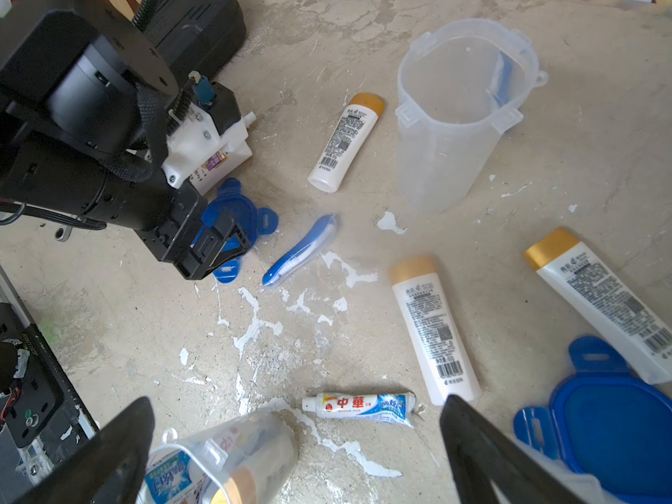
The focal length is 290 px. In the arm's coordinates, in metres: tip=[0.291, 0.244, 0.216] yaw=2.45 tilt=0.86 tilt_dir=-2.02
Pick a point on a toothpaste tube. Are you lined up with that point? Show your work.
Toothpaste tube: pixel (386, 409)
Where the gripper would land if lowered straight down: (352, 383)
Offset right in the picture ≈ 0.030 m
Offset up in the picture ≈ -0.018 m
Picture right, in the arm's axes = (cos(yaw), sin(yaw)) = (cos(2.45), sin(2.45)) = (-0.770, 0.638)
Picture up, in the arm's axes = (-sin(yaw), cos(yaw)) = (-0.638, -0.770)
Move = offset right × picture right + offset up × picture up = 0.030 × (-0.770, 0.638) + (-0.018) × (-0.638, -0.770) = (-0.012, 0.033) m
New position = tip + move = (0.291, 0.244) + (-0.012, 0.033) = (0.279, 0.277) m
Length of the move = √((-0.012)² + 0.033²) = 0.035 m
Lined up (within 0.02 m)? 0.035 ≥ 0.02, so no
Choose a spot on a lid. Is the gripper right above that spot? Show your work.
Lid: pixel (615, 428)
Where the gripper would land if lowered straight down: (352, 383)
Offset right in the picture ≈ 0.193 m
Offset up in the picture ≈ -0.025 m
Picture right, in the arm's axes = (cos(yaw), sin(yaw)) = (cos(2.45), sin(2.45)) = (-0.770, 0.638)
Picture up, in the arm's axes = (-sin(yaw), cos(yaw)) = (-0.638, -0.770)
Move = offset right × picture right + offset up × picture up = 0.193 × (-0.770, 0.638) + (-0.025) × (-0.638, -0.770) = (-0.133, 0.142) m
New position = tip + move = (0.291, 0.244) + (-0.133, 0.142) = (0.158, 0.386) m
Length of the move = √((-0.133)² + 0.142²) = 0.195 m
Lined up (within 0.02 m)? 0.195 ≥ 0.02, so no
